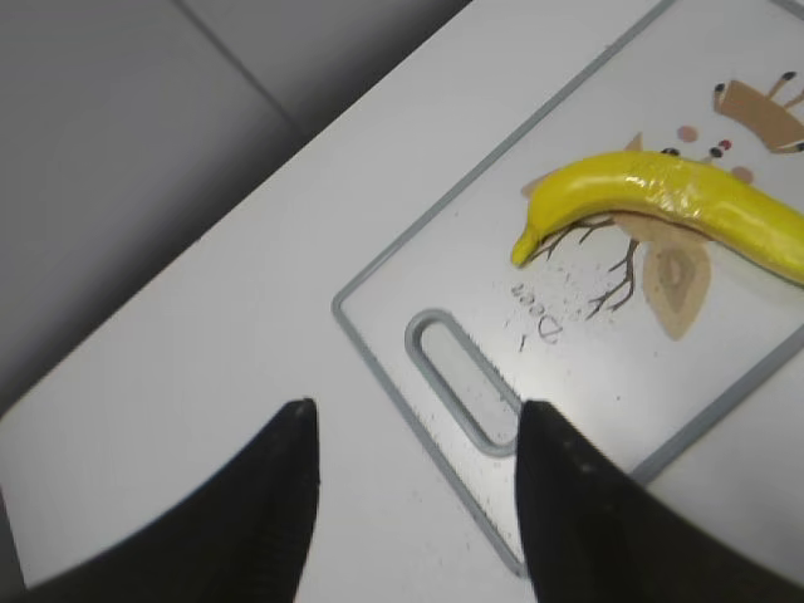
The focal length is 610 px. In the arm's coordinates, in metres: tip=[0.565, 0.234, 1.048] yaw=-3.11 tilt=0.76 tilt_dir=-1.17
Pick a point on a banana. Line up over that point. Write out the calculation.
Banana: at (687, 194)
Going straight down, the gripper lands at: (562, 486)
Error right in the image ~ 0.086 m
Error up in the image ~ 0.159 m
Image right, in the arm's axes = (cos(yaw), sin(yaw)) = (cos(-3.11), sin(-3.11)) = (-1.000, -0.032)
Image up, in the arm's axes = (-sin(yaw), cos(yaw)) = (0.032, -1.000)
Move = error right * image right + error up * image up = 0.086 * (-1.000, -0.032) + 0.159 * (0.032, -1.000) = (-0.081, -0.162) m
New position = tip + move = (0.565, 0.234) + (-0.081, -0.162) = (0.484, 0.072) m
Length of the move = sqrt((-0.081)**2 + (-0.162)**2) = 0.181 m
Already lined up (within 0.02 m)? 0.181 >= 0.02, so no
